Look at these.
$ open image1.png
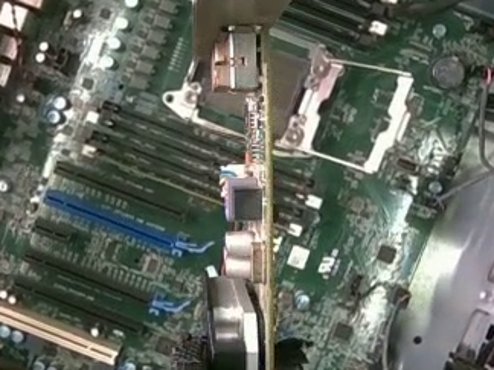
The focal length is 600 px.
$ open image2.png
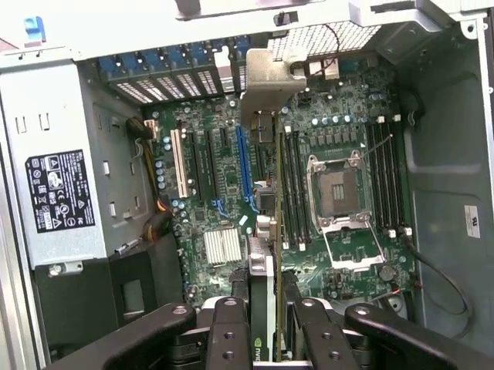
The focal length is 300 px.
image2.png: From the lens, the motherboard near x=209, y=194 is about 39.4 cm away.
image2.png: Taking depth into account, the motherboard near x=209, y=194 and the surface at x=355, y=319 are 30.9 cm apart.
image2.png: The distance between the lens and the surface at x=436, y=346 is 8.2 cm.
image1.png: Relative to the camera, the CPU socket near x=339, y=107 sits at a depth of 39.3 cm.
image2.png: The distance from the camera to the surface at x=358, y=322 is 9.8 cm.
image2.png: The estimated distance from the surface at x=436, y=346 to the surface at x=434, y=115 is 30.9 cm.
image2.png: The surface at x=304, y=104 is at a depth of 38.7 cm.
